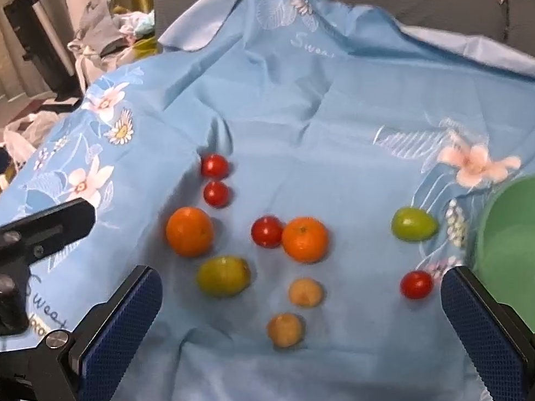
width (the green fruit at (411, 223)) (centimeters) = 3
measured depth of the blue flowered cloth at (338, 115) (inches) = 17
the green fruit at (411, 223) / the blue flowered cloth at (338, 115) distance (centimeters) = 19
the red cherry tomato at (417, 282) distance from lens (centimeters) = 25
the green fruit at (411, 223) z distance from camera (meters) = 0.29
